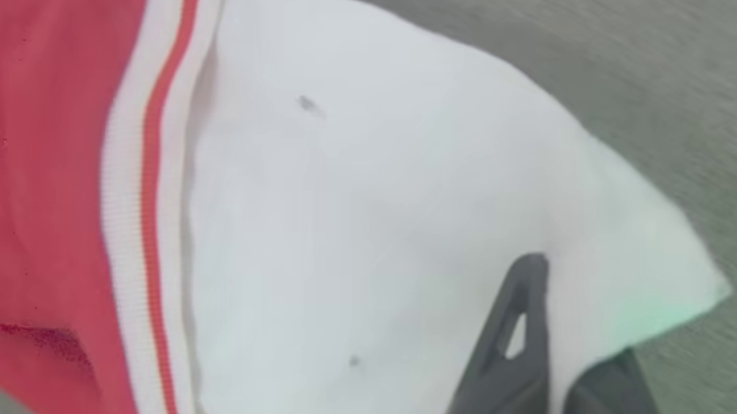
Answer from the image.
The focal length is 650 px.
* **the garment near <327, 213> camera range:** 14.4 cm.
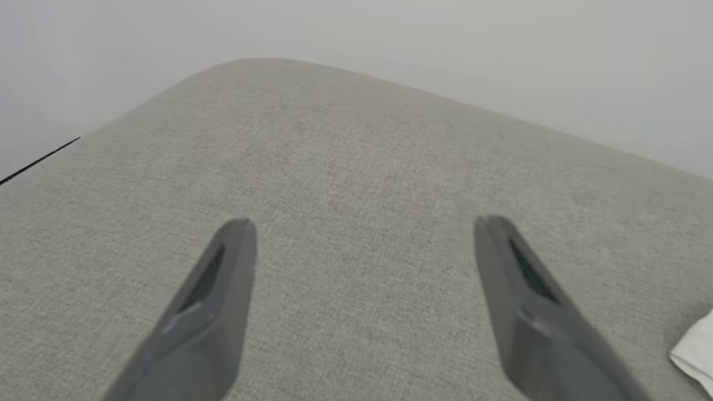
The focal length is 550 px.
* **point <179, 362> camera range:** 7.4 cm.
